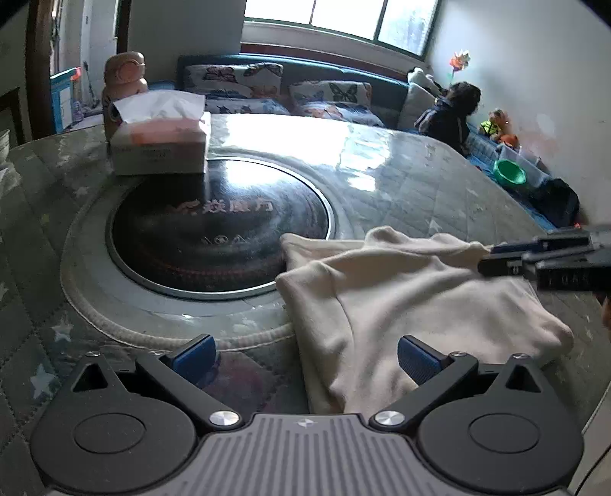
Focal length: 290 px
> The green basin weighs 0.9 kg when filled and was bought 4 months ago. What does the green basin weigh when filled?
0.9 kg
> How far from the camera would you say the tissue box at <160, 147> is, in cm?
27.6 cm
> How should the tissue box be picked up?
Gently by its sides, without crushing it.
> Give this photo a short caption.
Folding cloth on a living room table
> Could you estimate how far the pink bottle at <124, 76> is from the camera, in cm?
28.4 cm
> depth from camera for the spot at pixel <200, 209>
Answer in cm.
27.3 cm
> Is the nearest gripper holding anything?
No, its blue-tipped fingers are open and don't appear to be holding anything.
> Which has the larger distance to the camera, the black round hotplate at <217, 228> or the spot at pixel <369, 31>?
the spot at pixel <369, 31>
